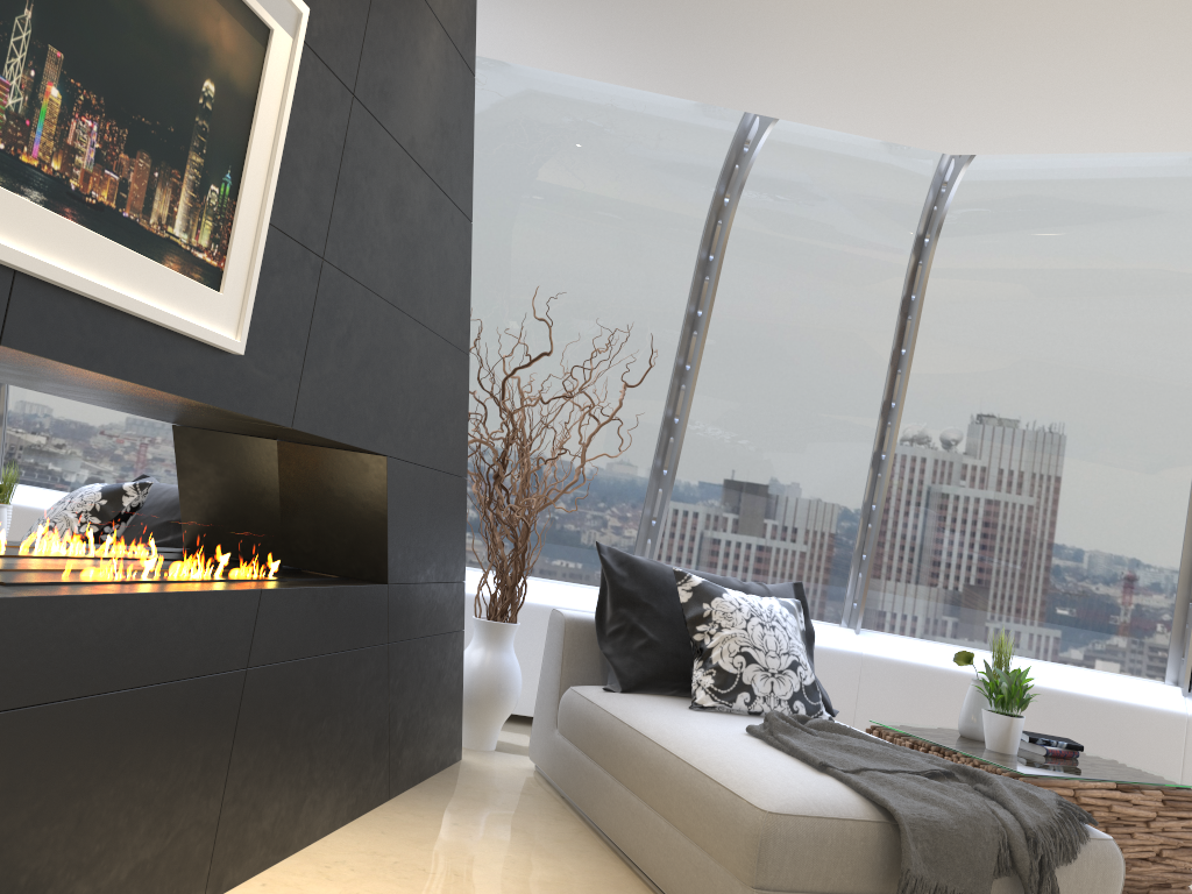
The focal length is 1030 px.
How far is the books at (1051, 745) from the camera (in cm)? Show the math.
Edge pixels: (1020, 740), (1083, 751)
Physical size ≈ 26.7 cm
Size in pixels = √((1083 − 1020)² + (751 − 740)²) = 64 px
Depth = focal length × physical size ÷ size in pixels = 1030 × 26.7 ÷ 64 = 429.7 cm
